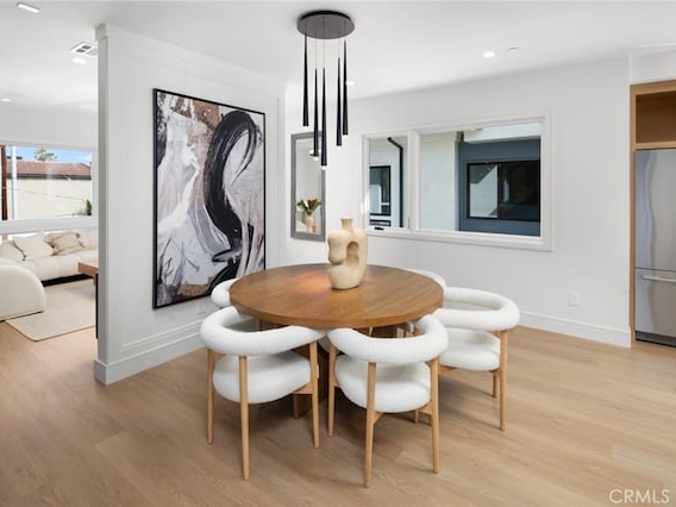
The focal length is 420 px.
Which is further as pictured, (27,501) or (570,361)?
(570,361)

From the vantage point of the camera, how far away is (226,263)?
3.83m

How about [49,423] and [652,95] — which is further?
[652,95]

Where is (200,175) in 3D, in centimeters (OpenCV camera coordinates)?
(-117, -66, 351)

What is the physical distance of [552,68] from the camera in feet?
12.8

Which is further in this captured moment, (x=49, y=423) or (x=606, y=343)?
(x=606, y=343)

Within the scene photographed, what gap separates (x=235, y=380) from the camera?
2038 mm

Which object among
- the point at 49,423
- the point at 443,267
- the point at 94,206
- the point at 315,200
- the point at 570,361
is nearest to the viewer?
the point at 49,423

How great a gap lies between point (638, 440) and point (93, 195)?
7.80 m

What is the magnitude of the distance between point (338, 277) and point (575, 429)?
1594 mm

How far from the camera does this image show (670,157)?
11.6ft

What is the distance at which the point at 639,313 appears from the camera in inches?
147

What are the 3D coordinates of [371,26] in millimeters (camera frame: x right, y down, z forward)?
(232, -1568, 2893)

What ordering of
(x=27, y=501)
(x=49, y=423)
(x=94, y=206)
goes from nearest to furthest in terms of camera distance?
(x=27, y=501)
(x=49, y=423)
(x=94, y=206)

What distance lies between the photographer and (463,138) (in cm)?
504

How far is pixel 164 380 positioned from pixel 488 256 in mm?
3284

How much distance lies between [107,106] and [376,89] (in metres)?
2.81

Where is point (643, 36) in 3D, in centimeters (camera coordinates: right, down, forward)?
(225, -161, 314)

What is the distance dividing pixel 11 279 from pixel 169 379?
105 inches

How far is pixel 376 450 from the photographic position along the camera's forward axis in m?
2.19

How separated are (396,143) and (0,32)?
3.85 m

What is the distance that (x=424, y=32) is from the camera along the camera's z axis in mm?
3011

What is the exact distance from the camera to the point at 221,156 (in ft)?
12.0
